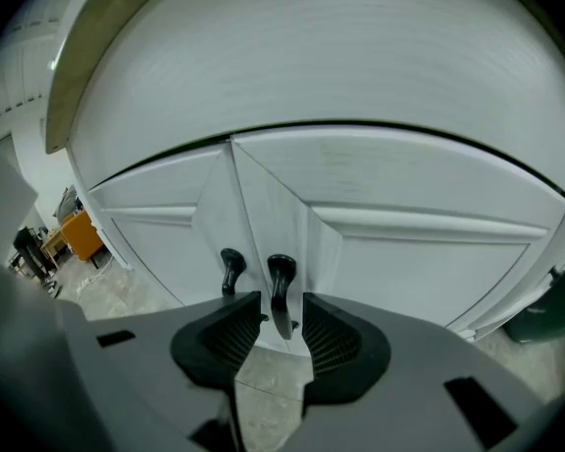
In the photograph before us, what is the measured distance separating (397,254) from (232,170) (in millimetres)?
101

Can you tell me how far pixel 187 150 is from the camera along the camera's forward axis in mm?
63

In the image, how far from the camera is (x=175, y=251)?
0.13 m

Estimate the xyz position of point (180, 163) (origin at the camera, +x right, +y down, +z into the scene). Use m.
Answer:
(-0.053, -0.032, 0.065)

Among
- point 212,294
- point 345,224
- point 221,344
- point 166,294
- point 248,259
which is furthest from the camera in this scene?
point 166,294

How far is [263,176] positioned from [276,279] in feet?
0.22

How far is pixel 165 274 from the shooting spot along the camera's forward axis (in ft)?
0.61

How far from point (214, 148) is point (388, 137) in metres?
0.07

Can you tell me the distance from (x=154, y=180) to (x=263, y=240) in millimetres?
80

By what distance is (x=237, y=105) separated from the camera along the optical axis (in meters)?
0.04

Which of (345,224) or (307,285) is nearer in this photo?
(345,224)

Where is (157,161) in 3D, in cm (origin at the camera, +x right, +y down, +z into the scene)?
(-7.3, -3.7, 6.8)

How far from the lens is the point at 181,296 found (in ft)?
0.77

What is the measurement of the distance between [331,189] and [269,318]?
0.17m

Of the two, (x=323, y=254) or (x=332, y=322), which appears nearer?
(x=332, y=322)

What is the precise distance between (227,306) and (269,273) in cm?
4.4

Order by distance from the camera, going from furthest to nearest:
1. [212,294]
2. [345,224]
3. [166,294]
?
[166,294]
[212,294]
[345,224]

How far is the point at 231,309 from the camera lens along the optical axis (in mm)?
72

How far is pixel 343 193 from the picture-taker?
0.06 metres

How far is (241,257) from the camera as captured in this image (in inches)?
3.99

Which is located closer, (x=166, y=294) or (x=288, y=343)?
(x=288, y=343)

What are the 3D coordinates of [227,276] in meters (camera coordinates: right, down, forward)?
(-0.042, 0.038, 0.107)

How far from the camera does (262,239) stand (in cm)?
8.4
